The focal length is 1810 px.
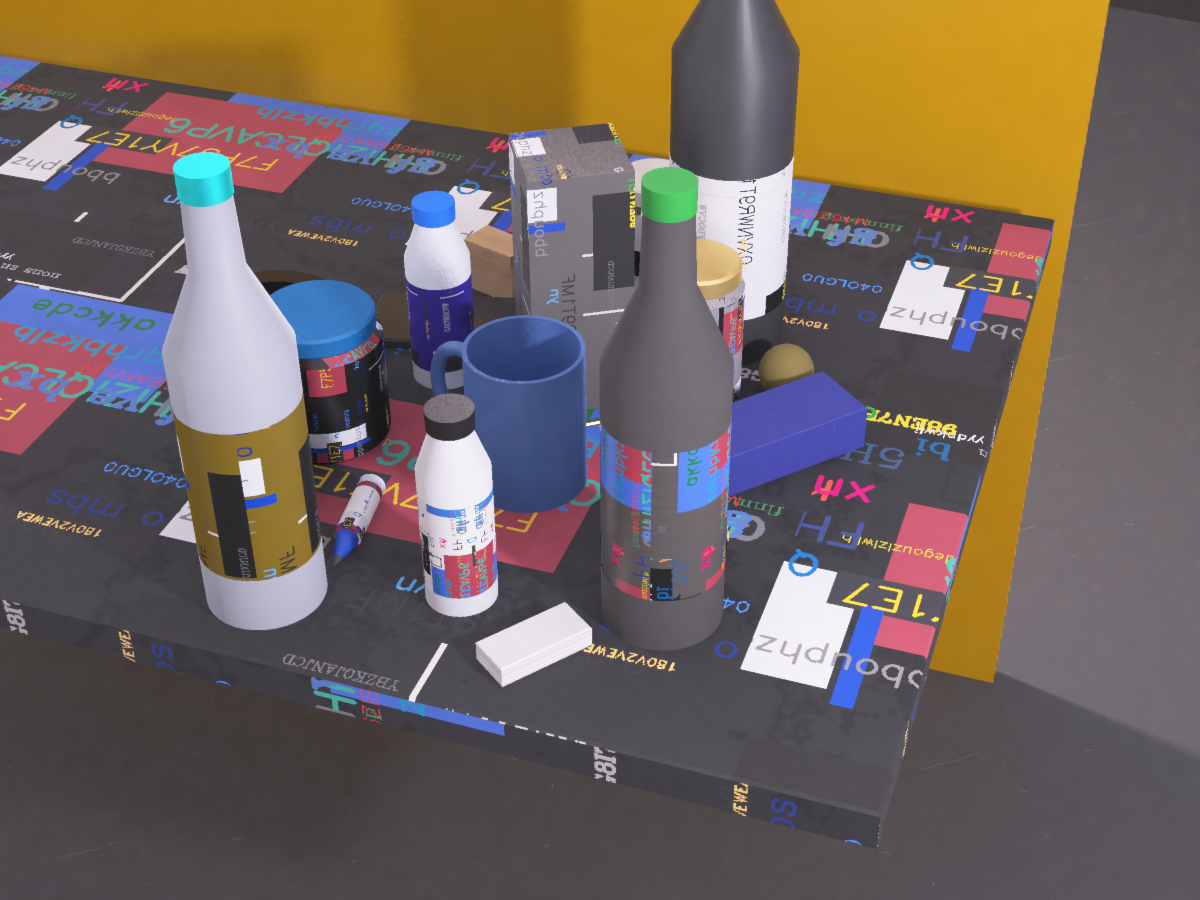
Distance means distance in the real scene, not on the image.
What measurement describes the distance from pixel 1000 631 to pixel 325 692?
38.80 inches

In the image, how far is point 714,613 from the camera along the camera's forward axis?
110.6 centimetres

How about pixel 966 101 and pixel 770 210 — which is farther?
pixel 966 101

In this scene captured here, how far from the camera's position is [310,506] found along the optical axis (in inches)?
43.15

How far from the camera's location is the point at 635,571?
1.070 metres

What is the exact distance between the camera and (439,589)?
3.670ft

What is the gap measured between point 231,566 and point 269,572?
0.023 meters

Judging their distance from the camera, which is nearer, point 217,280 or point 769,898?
point 217,280

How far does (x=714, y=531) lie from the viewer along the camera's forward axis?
1.063 metres

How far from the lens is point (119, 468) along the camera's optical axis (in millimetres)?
1253

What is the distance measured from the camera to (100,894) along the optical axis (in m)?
1.712

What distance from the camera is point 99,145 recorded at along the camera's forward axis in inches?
64.55

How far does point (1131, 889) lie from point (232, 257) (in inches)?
44.48

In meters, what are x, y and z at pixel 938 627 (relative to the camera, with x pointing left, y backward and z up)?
(-0.213, -1.140, -0.112)

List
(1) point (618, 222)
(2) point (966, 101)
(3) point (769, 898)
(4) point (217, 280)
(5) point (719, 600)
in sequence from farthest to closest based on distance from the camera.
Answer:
(3) point (769, 898)
(2) point (966, 101)
(1) point (618, 222)
(5) point (719, 600)
(4) point (217, 280)

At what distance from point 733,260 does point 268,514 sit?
37.9 centimetres

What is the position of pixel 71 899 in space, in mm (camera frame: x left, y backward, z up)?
(498, -1707, -424)
